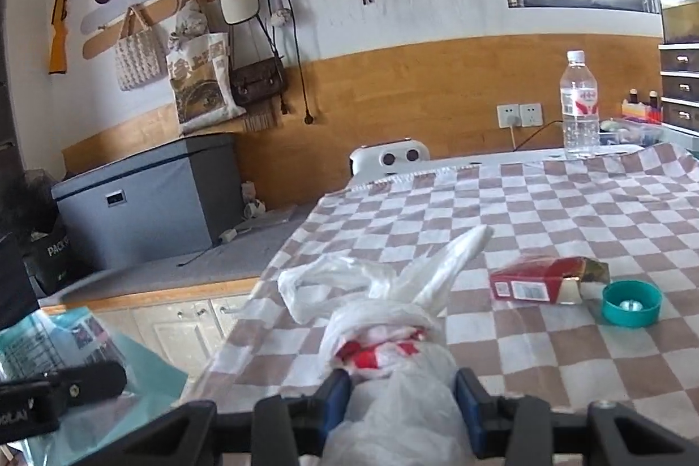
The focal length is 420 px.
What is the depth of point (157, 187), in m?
1.250
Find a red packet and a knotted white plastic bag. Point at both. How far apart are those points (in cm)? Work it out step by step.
Red packet: at (552, 281), depth ≈ 30.5 cm
Knotted white plastic bag: at (401, 337), depth ≈ 14.2 cm
Offset in the image plane ≈ 11.3 cm
Depth offset = 30.5 - 14.2 = 16.3 cm
Distance = √(offset in the image plane² + depth offset²) = √(11.3² + 16.3²) = 19.8 cm
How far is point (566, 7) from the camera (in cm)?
132.1
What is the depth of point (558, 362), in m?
0.270
